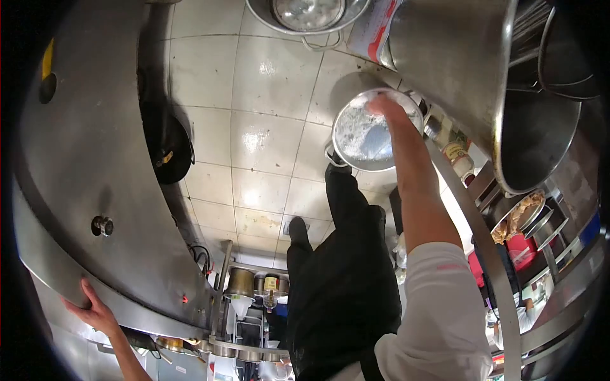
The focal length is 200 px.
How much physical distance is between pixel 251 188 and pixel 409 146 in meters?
0.86

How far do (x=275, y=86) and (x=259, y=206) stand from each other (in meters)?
0.70

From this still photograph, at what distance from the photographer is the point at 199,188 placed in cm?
100.2

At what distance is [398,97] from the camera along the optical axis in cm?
43.6

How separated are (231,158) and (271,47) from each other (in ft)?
1.75

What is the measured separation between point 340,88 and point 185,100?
0.64 m

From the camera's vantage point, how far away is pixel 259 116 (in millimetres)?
725

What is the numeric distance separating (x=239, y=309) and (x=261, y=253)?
1.753 ft

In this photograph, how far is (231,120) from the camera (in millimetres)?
728

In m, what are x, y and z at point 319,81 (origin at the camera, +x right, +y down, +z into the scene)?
(0.020, -0.385, 0.635)

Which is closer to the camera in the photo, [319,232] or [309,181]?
[309,181]

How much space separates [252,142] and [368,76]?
0.54 meters

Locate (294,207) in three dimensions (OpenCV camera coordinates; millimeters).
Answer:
(-109, 108, 1104)

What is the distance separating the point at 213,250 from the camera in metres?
1.52

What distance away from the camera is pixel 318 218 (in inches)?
47.31

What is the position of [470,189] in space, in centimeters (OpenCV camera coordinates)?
(33.3, 0.2, 32.2)

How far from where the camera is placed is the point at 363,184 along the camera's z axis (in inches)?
39.60

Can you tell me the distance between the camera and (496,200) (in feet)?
0.85

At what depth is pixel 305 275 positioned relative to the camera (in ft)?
2.02
